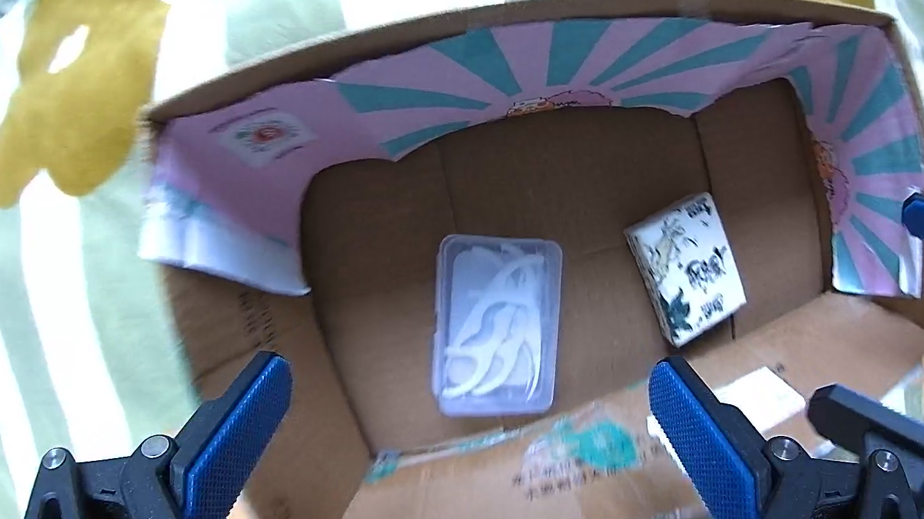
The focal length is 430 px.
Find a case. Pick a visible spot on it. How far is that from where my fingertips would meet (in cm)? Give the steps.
Where the fingertips would meet: at (469, 355), depth ≈ 13.1 cm
Case: at (498, 324), depth ≈ 19.9 cm
Ahead = object depth − fingertip depth = 19.9 − 13.1 = 6.8 cm
Right of the fingertips ≈ 1.3 cm
Down from the fingertips ≈ 0.3 cm
Straight-line distance = √(ahead² + right² + down²) = √(6.8² + 1.3² + 0.3²) = 6.9 cm
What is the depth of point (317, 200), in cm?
20.3
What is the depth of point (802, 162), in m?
0.209
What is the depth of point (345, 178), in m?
0.204
